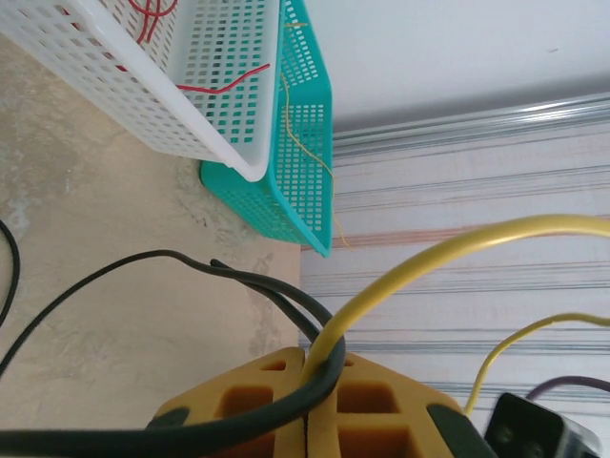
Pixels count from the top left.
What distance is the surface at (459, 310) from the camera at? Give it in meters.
0.724 m.
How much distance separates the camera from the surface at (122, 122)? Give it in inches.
Roughly 12.0 in.
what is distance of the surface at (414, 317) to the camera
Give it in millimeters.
It's 745 mm away.
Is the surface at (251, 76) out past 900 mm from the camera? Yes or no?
no
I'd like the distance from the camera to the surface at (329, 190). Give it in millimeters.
I'd estimate 623 mm.
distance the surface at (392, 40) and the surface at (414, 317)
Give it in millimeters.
approx 537 mm
